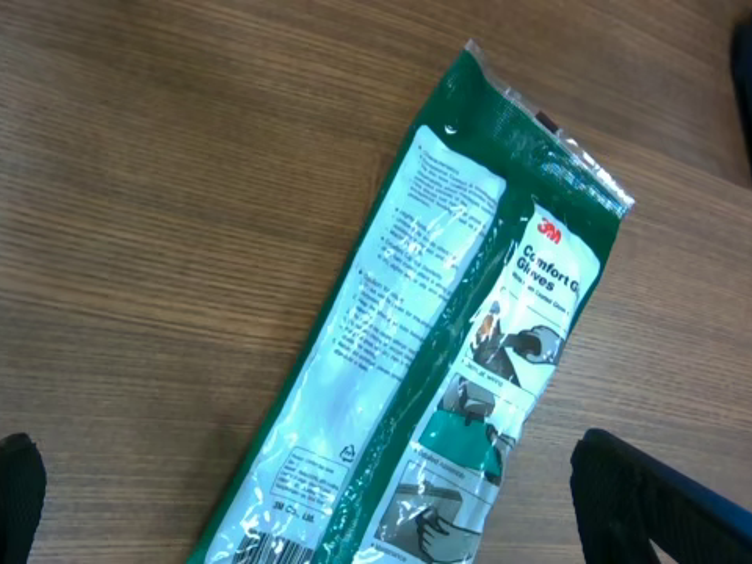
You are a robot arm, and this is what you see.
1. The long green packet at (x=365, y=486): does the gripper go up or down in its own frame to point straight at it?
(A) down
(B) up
(A)
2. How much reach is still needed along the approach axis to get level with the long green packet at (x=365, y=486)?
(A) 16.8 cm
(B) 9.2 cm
(B)
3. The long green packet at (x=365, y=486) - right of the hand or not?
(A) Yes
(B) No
(A)
